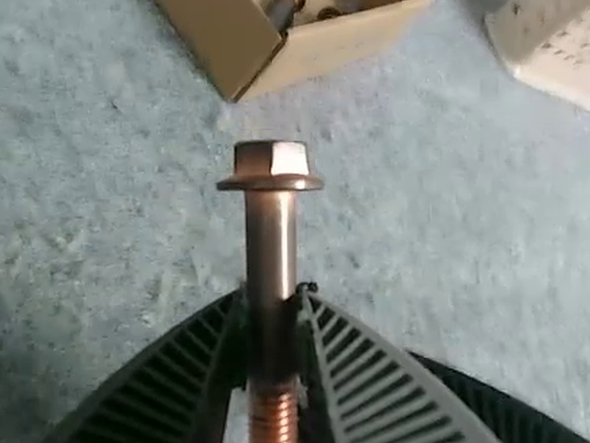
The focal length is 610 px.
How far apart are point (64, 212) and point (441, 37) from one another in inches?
14.42

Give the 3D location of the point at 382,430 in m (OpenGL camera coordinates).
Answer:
(0.012, -0.029, -0.085)

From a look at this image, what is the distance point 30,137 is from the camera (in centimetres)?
23.9

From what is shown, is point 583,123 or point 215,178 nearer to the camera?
point 215,178

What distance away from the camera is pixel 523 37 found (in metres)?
0.512

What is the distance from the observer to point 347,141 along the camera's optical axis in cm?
35.6

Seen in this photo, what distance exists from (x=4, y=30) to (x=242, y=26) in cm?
10.3

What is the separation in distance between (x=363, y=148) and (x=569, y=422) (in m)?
0.192

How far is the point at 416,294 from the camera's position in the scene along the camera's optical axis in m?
0.323

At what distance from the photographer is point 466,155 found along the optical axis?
425mm

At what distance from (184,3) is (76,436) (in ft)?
0.856

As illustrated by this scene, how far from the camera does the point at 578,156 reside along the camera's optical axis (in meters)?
0.529

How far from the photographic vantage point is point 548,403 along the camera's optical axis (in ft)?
1.119

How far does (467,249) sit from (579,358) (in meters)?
0.099

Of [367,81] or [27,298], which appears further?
[367,81]

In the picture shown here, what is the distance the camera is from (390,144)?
38.0cm

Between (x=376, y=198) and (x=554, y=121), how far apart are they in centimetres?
27.4

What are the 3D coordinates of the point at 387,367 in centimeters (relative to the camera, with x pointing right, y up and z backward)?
(1.5, -2.3, -9.8)

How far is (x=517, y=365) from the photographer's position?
343 mm

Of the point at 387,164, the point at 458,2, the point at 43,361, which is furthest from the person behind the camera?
the point at 458,2

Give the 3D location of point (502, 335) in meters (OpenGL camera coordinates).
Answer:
(0.118, -0.064, -0.348)

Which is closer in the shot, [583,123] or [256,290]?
[256,290]

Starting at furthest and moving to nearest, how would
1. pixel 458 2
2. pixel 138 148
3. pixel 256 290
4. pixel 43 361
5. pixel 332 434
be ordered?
pixel 458 2
pixel 138 148
pixel 43 361
pixel 256 290
pixel 332 434
